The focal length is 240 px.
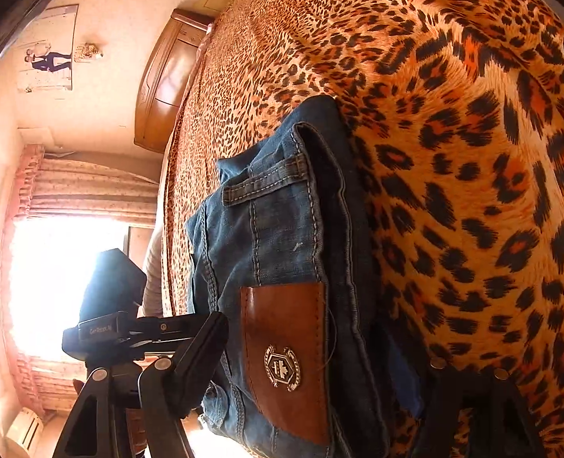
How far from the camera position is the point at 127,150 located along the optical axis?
2.652 meters

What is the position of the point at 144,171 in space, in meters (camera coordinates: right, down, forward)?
(-1.830, -0.792, 2.763)

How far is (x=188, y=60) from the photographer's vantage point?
1413 mm

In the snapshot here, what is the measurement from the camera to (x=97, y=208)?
2.230 meters

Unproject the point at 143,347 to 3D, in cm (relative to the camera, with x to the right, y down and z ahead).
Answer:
(-9.6, 7.7, 12.9)

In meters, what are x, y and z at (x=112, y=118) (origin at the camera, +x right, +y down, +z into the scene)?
(-1.994, -1.341, 2.075)

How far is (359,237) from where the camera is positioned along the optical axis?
8.7cm

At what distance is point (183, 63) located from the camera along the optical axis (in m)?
1.439

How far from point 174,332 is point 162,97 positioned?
2370 mm

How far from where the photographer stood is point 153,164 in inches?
112.18

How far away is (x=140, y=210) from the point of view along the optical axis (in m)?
2.622

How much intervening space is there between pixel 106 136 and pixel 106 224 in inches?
45.36

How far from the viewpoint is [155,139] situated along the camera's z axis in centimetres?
247.0

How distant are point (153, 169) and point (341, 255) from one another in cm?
337.4

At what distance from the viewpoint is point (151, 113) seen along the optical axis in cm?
201.7
